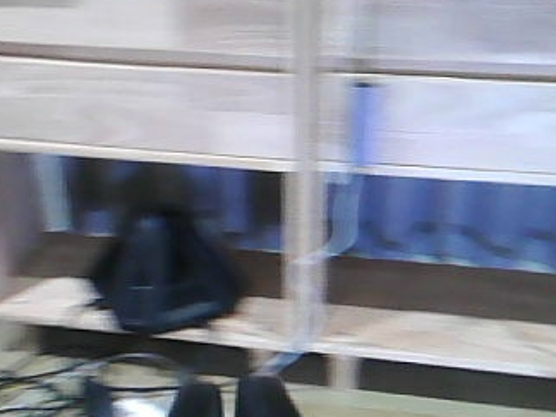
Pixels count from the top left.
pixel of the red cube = red cube not found
